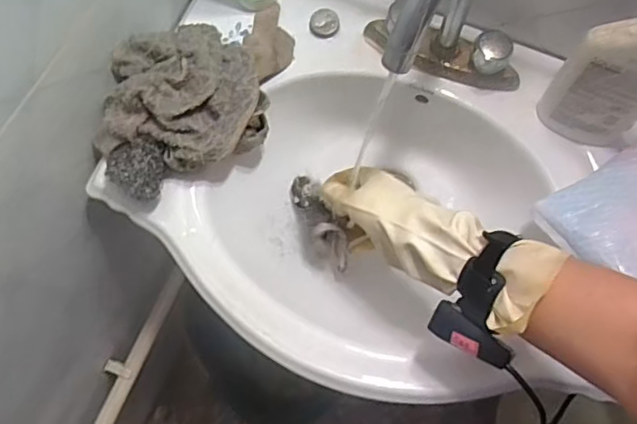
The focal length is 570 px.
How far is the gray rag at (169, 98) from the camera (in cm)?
59.0
